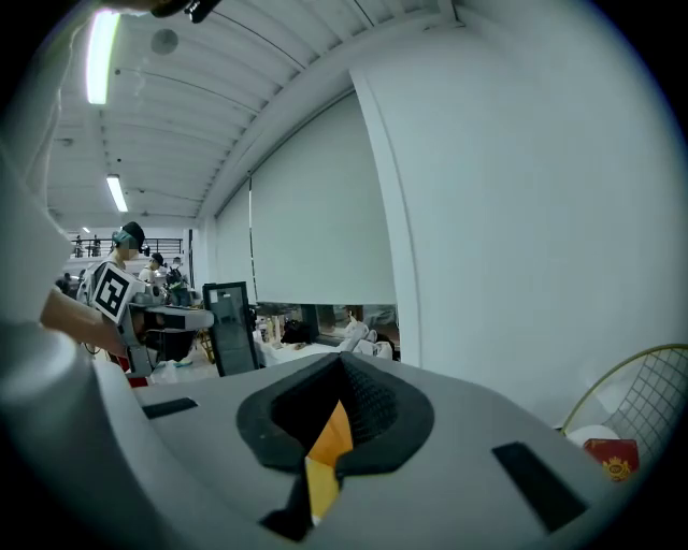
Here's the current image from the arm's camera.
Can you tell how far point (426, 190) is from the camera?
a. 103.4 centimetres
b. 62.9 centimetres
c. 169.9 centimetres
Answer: b
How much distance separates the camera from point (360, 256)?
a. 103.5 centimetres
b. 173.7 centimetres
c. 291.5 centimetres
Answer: a
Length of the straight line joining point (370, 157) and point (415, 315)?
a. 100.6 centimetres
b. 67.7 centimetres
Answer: a
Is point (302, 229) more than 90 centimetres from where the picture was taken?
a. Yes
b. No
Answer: a
